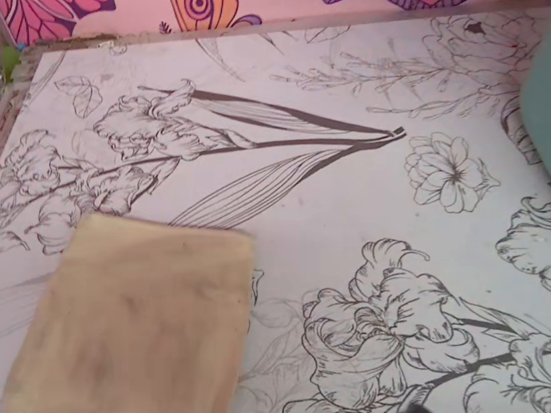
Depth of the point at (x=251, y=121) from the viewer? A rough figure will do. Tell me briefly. About 38 centimetres.
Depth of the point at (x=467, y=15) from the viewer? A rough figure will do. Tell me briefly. About 44 centimetres.
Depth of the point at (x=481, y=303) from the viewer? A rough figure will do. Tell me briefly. About 30 centimetres.
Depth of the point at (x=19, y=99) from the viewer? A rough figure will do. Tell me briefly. About 42 centimetres.
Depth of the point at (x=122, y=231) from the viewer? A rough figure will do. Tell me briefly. About 31 centimetres.
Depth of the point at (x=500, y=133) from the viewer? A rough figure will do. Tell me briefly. About 37 centimetres.
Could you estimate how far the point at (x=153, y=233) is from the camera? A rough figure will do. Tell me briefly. Roughly 31 centimetres from the viewpoint.
